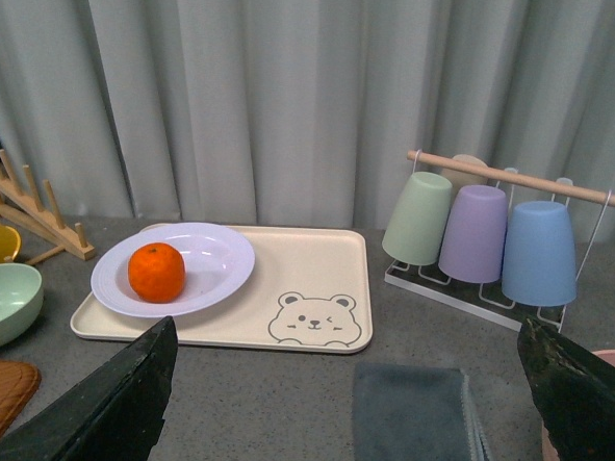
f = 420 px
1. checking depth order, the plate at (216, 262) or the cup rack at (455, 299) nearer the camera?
The cup rack
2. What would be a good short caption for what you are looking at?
Tabletop with kitchenware and a curtain behind
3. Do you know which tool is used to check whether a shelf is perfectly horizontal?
A spirit level
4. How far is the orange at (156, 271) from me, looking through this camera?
522 millimeters
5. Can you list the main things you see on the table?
Tray, plate, orange, cups, rack, cloth, bowls
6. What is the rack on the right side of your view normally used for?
It is used for holding cups so they can drain, dry or be stored.
